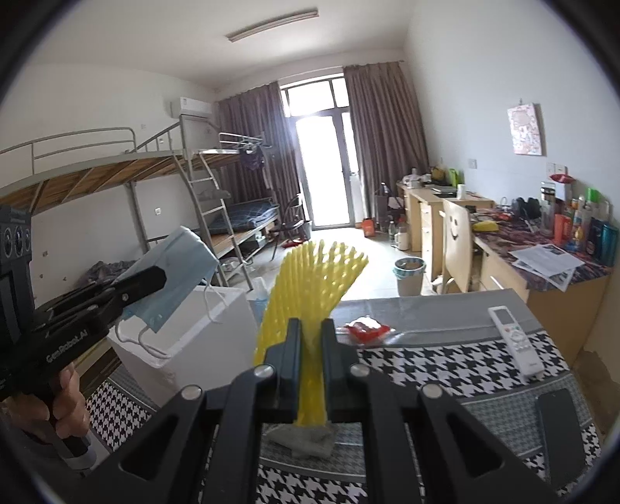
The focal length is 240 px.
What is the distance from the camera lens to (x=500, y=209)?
1.042 metres

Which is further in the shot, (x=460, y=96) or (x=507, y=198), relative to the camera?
(x=460, y=96)

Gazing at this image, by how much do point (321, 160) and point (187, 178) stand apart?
2551 millimetres

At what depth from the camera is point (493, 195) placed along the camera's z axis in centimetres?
137.9

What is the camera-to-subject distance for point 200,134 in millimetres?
3231

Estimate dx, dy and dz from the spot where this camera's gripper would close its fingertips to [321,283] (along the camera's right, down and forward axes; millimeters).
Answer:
(5, -26, 1)

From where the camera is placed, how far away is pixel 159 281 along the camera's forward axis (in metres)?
0.151

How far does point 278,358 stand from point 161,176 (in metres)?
3.351

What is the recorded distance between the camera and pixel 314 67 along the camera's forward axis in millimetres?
2899

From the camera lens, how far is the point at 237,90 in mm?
3282

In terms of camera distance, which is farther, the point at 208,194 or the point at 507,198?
the point at 208,194

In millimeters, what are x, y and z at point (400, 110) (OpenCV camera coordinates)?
(1387, -2371, 2908)

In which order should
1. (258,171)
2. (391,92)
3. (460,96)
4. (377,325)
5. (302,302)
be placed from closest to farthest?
(302,302), (377,325), (460,96), (391,92), (258,171)

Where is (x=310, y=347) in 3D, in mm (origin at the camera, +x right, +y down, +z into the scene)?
(0, 40, 110)

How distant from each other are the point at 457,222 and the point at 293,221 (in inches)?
101.43

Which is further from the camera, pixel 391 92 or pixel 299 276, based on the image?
pixel 391 92

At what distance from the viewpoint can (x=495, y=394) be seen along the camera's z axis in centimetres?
22.9

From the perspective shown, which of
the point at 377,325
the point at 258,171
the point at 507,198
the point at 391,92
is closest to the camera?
the point at 377,325

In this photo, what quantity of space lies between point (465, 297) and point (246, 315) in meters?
0.472

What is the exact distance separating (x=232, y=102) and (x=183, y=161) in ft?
8.081

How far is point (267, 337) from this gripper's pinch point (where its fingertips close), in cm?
3.1

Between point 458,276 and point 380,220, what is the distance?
2330 millimetres

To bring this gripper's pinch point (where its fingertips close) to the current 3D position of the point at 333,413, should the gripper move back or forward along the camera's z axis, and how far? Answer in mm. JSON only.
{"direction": "back", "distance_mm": 62}

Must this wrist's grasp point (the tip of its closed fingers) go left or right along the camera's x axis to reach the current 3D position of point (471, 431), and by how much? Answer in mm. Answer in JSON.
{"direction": "right", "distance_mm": 46}

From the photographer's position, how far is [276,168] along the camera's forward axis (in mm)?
3669

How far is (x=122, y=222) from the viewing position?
78.11 inches

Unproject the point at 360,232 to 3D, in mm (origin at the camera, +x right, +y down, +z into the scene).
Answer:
(776, -492, 3632)
